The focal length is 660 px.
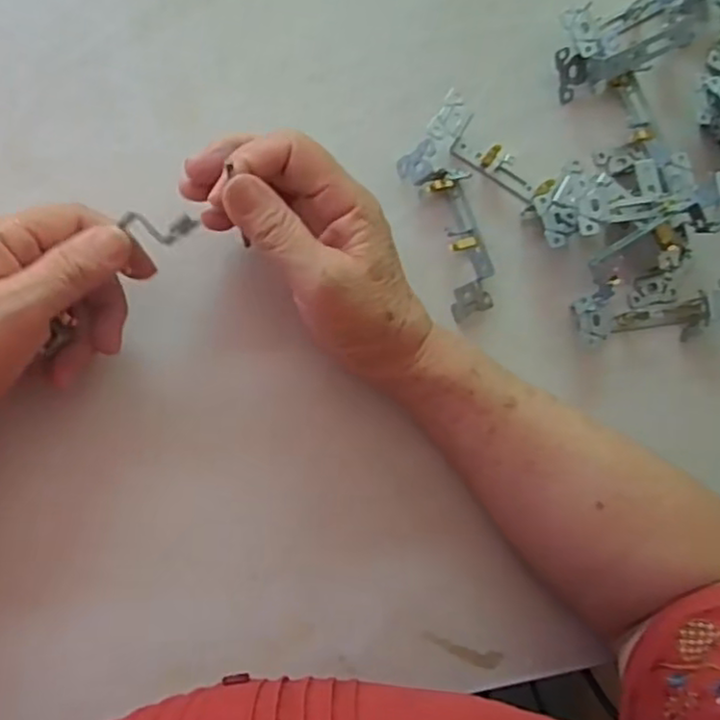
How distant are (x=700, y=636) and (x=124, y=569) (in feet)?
0.952

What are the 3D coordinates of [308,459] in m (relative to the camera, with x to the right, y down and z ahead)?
(-0.030, 0.058, 0.384)

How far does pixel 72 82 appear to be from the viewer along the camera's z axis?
388 millimetres

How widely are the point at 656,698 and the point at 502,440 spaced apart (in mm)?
135

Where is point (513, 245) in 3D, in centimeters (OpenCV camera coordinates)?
(9.6, -7.2, 42.4)

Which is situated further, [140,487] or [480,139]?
[480,139]

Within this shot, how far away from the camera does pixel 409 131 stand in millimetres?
414

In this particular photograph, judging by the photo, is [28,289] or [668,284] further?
[668,284]

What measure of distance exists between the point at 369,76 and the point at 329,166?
130mm

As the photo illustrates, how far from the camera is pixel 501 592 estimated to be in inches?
15.60

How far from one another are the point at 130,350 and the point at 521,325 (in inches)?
9.22

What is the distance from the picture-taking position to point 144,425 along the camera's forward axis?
361 millimetres

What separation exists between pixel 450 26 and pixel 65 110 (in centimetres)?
24.5

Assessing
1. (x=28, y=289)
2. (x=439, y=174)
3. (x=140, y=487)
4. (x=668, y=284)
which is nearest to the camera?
(x=28, y=289)

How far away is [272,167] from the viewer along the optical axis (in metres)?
0.314

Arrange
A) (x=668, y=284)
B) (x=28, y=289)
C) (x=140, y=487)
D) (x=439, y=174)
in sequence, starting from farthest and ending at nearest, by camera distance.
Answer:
(x=668, y=284) > (x=439, y=174) > (x=140, y=487) > (x=28, y=289)

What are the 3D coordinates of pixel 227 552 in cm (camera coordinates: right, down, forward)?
(-7.6, 11.0, 37.3)

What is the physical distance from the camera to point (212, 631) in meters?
0.368

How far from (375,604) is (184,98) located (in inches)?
12.69

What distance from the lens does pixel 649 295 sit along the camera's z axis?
43.3cm

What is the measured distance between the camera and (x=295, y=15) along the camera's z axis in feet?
1.346

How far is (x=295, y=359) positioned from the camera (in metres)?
0.381

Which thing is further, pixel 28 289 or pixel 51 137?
pixel 51 137
